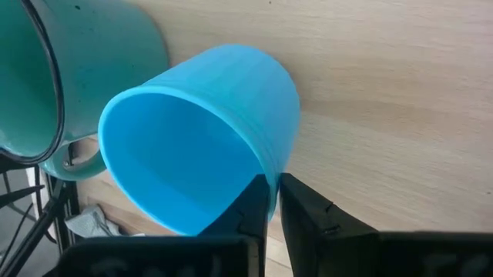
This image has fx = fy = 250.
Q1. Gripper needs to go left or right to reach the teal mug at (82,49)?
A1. Left

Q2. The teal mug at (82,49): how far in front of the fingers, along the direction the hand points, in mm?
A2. 47 mm

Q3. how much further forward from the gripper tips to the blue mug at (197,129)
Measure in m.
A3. 0.061 m

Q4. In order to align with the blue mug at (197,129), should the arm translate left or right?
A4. Left

